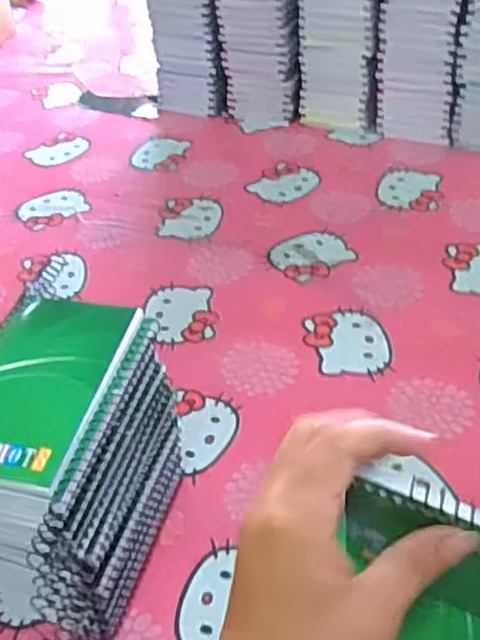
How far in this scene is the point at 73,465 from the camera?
1.161ft

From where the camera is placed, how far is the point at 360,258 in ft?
2.321

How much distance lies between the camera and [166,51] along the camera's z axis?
910 millimetres

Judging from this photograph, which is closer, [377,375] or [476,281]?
[377,375]

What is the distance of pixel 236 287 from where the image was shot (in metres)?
0.692

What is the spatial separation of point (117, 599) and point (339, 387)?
0.825 feet

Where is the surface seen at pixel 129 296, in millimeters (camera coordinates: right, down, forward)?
(-110, -24, 684)

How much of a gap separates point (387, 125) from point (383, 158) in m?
0.063

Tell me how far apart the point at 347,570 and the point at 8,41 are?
1.201 m

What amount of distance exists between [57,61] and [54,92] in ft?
0.372

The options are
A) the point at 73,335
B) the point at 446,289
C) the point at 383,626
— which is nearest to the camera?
the point at 383,626

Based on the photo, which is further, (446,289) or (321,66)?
(321,66)

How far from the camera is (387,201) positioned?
2.543ft

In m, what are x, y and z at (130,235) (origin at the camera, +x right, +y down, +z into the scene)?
(-0.122, -0.094, 0.769)

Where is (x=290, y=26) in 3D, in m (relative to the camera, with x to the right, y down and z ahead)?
(0.060, -0.351, 0.819)

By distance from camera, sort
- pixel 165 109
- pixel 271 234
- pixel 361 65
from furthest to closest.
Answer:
pixel 165 109 → pixel 361 65 → pixel 271 234

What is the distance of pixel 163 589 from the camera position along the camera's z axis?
1.543ft

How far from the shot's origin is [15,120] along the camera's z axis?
0.992m

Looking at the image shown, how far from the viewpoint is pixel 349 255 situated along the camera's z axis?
0.711 m

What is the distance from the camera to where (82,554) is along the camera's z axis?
373 mm

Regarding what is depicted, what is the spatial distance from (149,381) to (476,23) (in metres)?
0.567

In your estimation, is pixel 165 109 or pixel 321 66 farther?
pixel 165 109

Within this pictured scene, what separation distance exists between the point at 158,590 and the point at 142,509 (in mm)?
66
